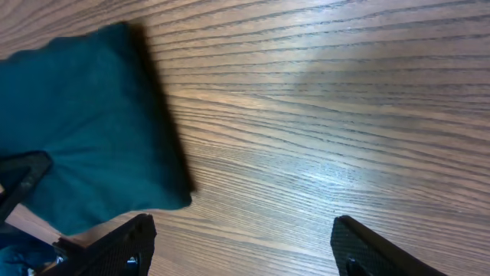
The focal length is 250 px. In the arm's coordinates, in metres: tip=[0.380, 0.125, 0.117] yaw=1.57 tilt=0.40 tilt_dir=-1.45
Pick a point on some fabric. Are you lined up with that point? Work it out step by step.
Fabric: pixel (80, 113)
Spot straight below the gripper: (305, 114)
Offset right in the image ≈ -0.209 m
Offset up in the image ≈ -0.017 m
Image right, in the arm's axes = (cos(yaw), sin(yaw)) = (cos(1.57), sin(1.57)) = (0.001, 1.000)
Image up, in the arm's axes = (-sin(yaw), cos(yaw)) = (-1.000, 0.001)
Move = offset right × image right + offset up × image up = -0.209 × (0.001, 1.000) + (-0.017) × (-1.000, 0.001) = (0.017, -0.209) m
New position = tip + move = (0.380, 0.125) + (0.017, -0.209) = (0.397, -0.084) m
Distance to move = √(0.017² + (-0.209)²) = 0.210 m
Lined up (within 0.02 m)? 0.210 ≥ 0.02, so no
